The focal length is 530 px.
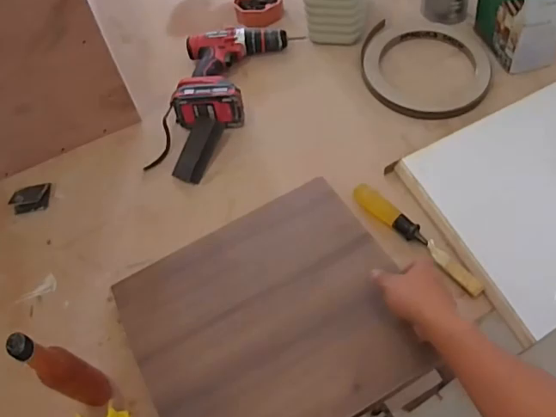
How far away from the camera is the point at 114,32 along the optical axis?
1082 mm

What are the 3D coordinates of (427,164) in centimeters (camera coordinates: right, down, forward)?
(22.8, -6.6, 78.7)

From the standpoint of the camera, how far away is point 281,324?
2.146ft

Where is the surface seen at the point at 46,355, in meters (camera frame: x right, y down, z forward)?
(-0.278, 0.177, 0.574)

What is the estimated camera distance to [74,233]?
0.84 m

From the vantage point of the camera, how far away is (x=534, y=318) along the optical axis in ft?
2.12

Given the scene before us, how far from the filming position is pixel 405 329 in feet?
2.01

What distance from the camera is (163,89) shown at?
97.8 cm

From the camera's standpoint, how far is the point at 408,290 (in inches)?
22.63

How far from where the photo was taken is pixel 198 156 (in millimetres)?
850

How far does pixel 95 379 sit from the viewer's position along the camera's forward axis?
0.64 metres

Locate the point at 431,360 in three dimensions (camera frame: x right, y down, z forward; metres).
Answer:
(0.183, 0.187, 0.607)
